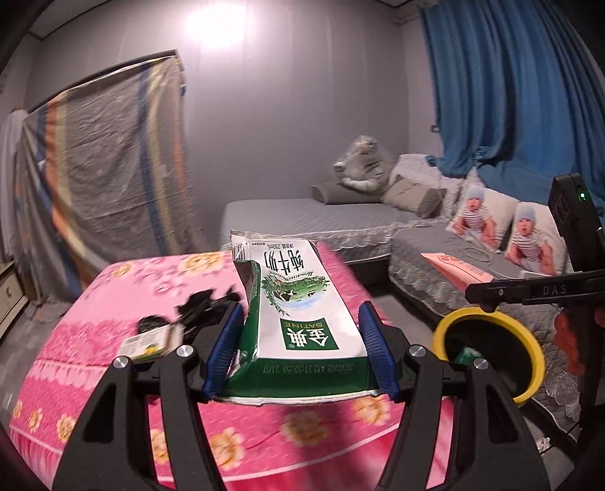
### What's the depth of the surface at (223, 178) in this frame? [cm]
About 181.9 cm.

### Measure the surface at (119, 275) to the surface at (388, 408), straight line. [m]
Roughly 0.694 m.

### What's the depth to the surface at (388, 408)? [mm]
Estimated at 212 mm.

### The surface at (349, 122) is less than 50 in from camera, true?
no

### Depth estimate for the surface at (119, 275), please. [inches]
19.8 in from the camera.

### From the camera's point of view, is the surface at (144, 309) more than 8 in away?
yes

